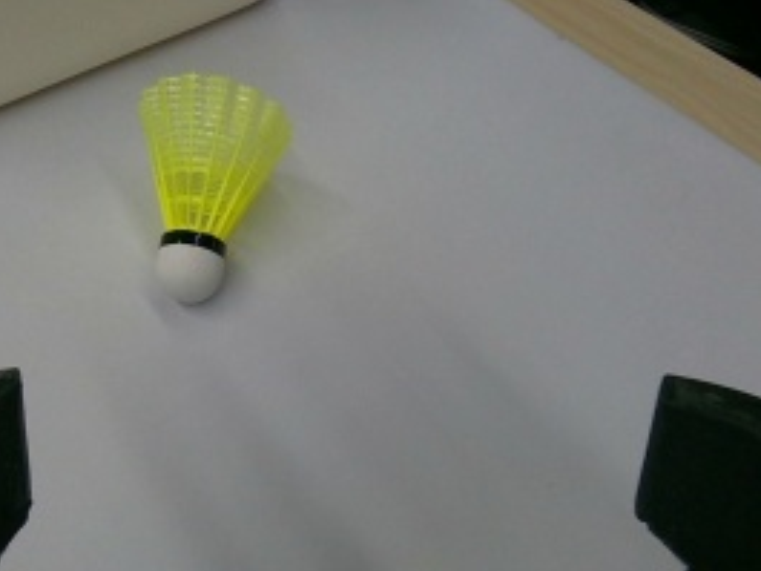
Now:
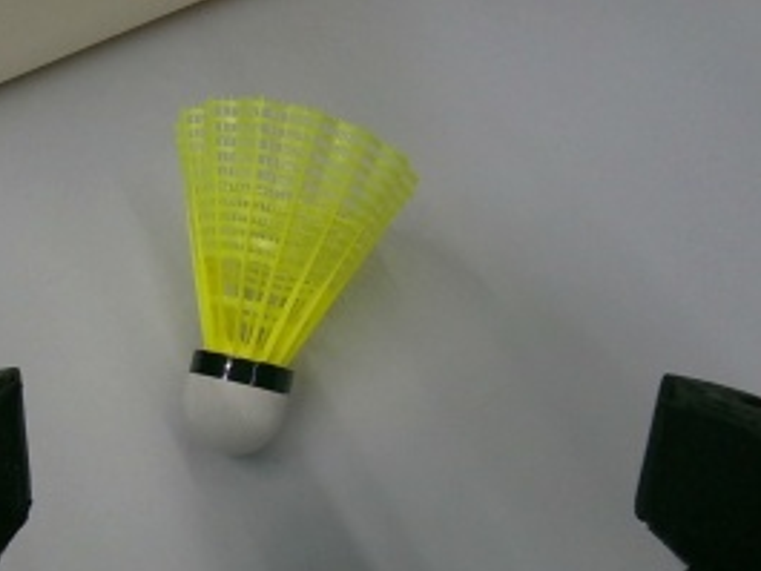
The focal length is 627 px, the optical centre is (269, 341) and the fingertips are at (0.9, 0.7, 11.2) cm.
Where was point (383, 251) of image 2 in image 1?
[278, 185]
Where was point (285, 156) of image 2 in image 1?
[210, 106]
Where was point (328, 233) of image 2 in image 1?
[239, 152]
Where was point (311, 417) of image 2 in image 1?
[241, 285]
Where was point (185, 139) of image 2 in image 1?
[146, 106]
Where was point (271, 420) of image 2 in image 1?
[214, 270]
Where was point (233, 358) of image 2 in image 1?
[186, 231]
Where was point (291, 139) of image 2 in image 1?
[212, 96]
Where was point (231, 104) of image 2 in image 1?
[175, 79]
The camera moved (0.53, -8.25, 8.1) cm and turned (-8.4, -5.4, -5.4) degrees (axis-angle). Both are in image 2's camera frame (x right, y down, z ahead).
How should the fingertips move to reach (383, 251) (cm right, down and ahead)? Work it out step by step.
In image 1: (278, 185)
Lens distortion: small
Corrected for the turn = (278, 185) rotated by (8.4, 5.4, 5.4) degrees = (359, 86)
Parallax in y = 86 - 251 = -165 px
Pixels from centre = 86 - 341 = -255 px
Depth = (focal length · move down - pixels from centre · move ahead) / parallax = (627 · (-8.25) - (-255) · 8.1) / (-165) = (-5172.75 - (-2065.5)) / (-165) = -3107.25 / (-165) = 18.8 cm
Right of the camera = (x - centre x) · depth / focal length = (383 - 269) · 18.8 / 627 = 3.4 cm
Down from the camera = (y - centre y) · depth / focal length = (251 - 341) · 18.8 / 627 = -2.7 cm
Offset = (right, down, depth) - fingertips = (3.4, -2.7, 18.8) - (0.9, 0.7, 11.2) = (2.5, -3.4, 7.6) cm
Between the fingers? no
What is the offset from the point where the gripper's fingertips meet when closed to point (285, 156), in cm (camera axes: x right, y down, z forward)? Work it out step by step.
In image 1: (210, 106)
Lens distortion: small
Corrected for the turn = (210, 106) rotated by (8.4, 5.4, 5.4) degrees = (296, -7)
Parallax in y = -7 - 156 = -163 px
Pixels from centre = -7 - 341 = -348 px
Depth = (focal length · move down - pixels from centre · move ahead) / parallax = (627 · (-8.25) - (-348) · 8.1) / (-163) = (-5172.75 - (-2818.8)) / (-163) = -2353.95 / (-163) = 14.4 cm
Right of the camera = (x - centre x) · depth / focal length = (285 - 269) · 14.4 / 627 = 0.4 cm
Down from the camera = (y - centre y) · depth / focal length = (156 - 341) · 14.4 / 627 = -4.2 cm
Offset = (right, down, depth) - fingertips = (0.4, -4.2, 14.4) - (0.9, 0.7, 11.2) = (-0.5, -4.9, 3.2) cm
Between the fingers? no
